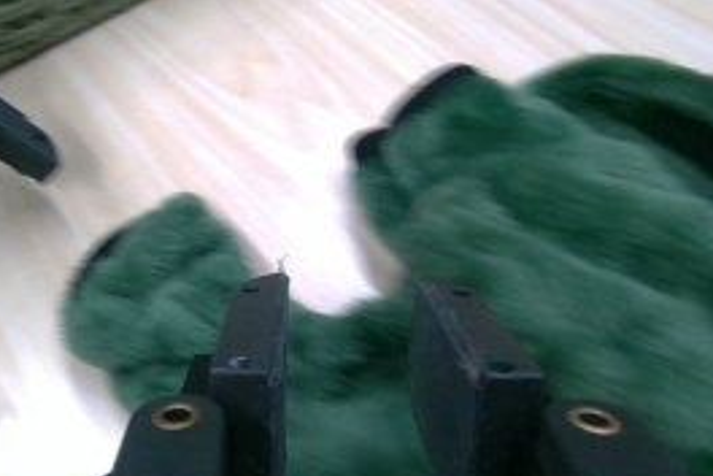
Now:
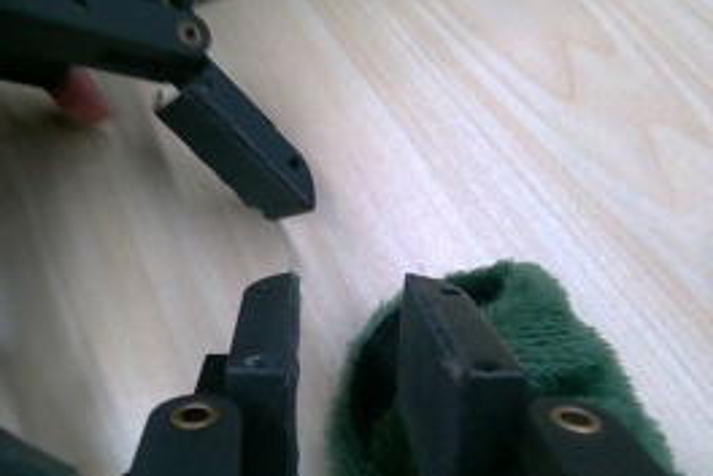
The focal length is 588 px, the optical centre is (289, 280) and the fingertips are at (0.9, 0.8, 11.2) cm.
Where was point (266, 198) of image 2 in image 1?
[25, 164]
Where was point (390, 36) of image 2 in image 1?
[129, 75]
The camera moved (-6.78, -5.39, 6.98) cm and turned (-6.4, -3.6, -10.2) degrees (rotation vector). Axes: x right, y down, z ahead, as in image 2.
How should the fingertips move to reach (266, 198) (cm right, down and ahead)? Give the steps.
Same point in image 1: (25, 164)
Lens distortion: small
Corrected for the turn = (25, 164) rotated by (6.4, 3.6, 10.2) degrees = (91, 55)
Disparity in x = 91 - 266 = -175 px
Pixels from centre = 91 - 289 = -198 px
Depth = (focal length * move right - pixels from centre * move ahead) / disparity = (588 * (-6.78) - (-198) * 6.98) / (-175) = (-3986.64 - (-1382.04)) / (-175) = -2604.6 / (-175) = 14.9 cm
Right of the camera = (x - centre x) * depth / focal length = (266 - 289) * 14.9 / 588 = -0.6 cm
Down from the camera = (y - centre y) * depth / focal length = (198 - 280) * 14.9 / 588 = -2.1 cm
From the fingertips = (right, down, depth) - fingertips = (-0.6, -2.1, 14.9) - (0.9, 0.8, 11.2) = (-1.5, -2.9, 3.7) cm
Would the fingertips close on that exact spot? no
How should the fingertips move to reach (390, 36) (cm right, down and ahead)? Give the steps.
Same point in image 1: (129, 75)
Lens distortion: small
Corrected for the turn = (129, 75) rotated by (6.4, 3.6, 10.2) degrees = (207, -22)
Disparity in x = 207 - 390 = -183 px
Pixels from centre = 207 - 289 = -82 px
Depth = (focal length * move right - pixels from centre * move ahead) / disparity = (588 * (-6.78) - (-82) * 6.98) / (-183) = (-3986.64 - (-572.36)) / (-183) = -3414.28 / (-183) = 18.7 cm
Right of the camera = (x - centre x) * depth / focal length = (390 - 289) * 18.7 / 588 = 3.2 cm
Down from the camera = (y - centre y) * depth / focal length = (36 - 280) * 18.7 / 588 = -7.8 cm
From the fingertips = (right, down, depth) - fingertips = (3.2, -7.8, 18.7) - (0.9, 0.8, 11.2) = (2.3, -8.6, 7.5) cm
Would the fingertips close on that exact spot? no
